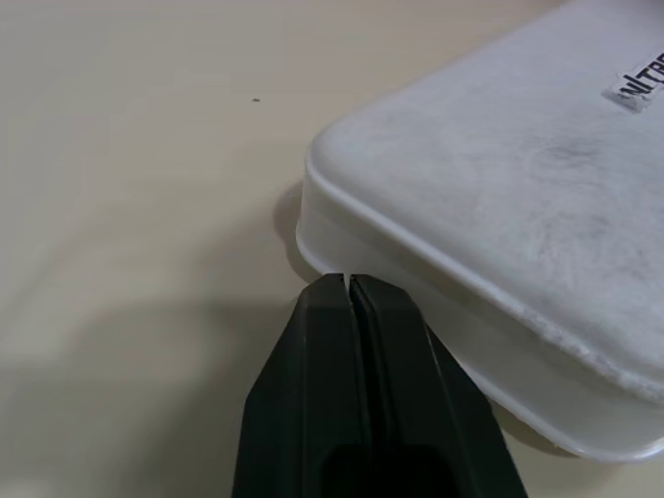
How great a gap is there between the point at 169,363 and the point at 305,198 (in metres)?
0.043

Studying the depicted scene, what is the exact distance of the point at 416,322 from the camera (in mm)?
75

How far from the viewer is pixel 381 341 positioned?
0.226 ft

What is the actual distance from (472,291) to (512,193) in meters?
0.023

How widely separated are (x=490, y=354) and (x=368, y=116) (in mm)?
56

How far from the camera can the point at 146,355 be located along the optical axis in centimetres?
10.0

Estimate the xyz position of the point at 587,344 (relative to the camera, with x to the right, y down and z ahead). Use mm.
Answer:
(38, 14, 76)

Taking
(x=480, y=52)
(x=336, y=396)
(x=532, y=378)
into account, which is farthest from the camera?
(x=480, y=52)

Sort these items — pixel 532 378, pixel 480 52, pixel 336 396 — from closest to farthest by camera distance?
pixel 336 396 < pixel 532 378 < pixel 480 52

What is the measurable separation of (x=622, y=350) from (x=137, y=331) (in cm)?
8.8

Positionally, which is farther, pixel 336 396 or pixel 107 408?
pixel 107 408

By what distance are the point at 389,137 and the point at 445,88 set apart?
0.028 m

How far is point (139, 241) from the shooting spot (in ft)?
0.394

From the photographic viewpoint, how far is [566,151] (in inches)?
4.21

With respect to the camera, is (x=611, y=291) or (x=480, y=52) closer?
(x=611, y=291)

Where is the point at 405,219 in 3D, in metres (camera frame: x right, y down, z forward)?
(0.013, -0.005, 0.089)

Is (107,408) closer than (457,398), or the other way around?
(457,398)

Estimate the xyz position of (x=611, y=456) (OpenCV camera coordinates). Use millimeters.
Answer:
(47, 35, 85)

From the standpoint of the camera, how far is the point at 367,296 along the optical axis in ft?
0.267

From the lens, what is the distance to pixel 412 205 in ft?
0.294

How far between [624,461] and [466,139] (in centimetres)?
6.5

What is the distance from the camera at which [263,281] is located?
0.115 metres

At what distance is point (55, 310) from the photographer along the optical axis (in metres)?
0.106
